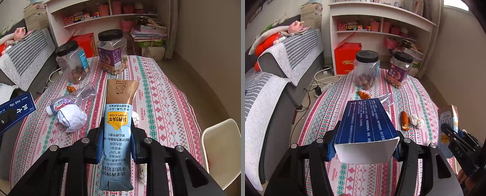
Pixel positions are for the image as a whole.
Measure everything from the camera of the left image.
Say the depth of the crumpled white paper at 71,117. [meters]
0.236 meters
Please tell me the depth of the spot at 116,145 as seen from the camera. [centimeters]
8.7 centimeters
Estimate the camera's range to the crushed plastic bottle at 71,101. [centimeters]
29.3 centimeters
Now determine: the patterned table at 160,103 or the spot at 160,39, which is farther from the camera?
the spot at 160,39
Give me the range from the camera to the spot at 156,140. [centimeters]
24.2 centimeters
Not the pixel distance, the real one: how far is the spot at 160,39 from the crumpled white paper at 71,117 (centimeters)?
93.4 centimeters
